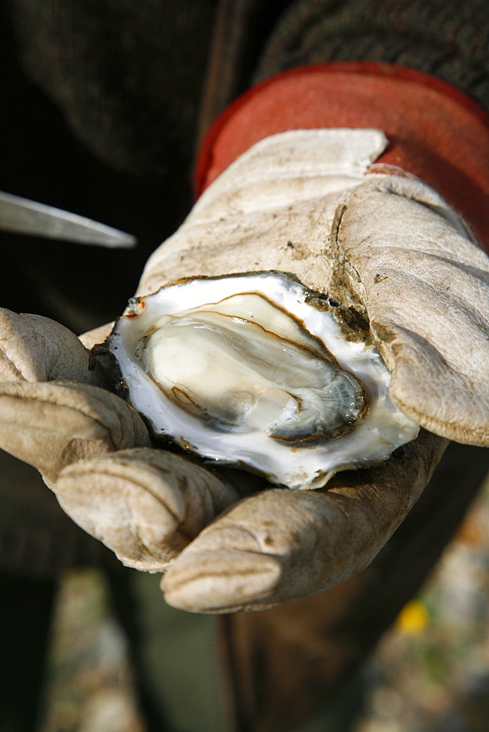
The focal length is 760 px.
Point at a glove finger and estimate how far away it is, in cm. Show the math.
Location: (300, 537)
Opposite edges: (166, 599), (445, 445)
Span in pixels = sqrt((445 - 166)**2 + (599 - 445)**2) = 319 px
Real span ~ 8.0 cm
Distance from the camera = focal length * real span / span in pixels = 760 * 8.0 / 319 = 19.1 cm
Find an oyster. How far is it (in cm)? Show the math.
Location: (257, 378)
Opposite edges: (118, 320), (411, 439)
Span in pixels = sqrt((411 - 118)**2 + (439 - 320)**2) = 316 px
Real span ~ 10.3 cm
Distance from the camera = focal length * real span / span in pixels = 760 * 10.3 / 316 = 24.8 cm
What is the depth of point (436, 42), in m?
0.312
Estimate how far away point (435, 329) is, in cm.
20.6
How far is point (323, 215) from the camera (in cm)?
25.3
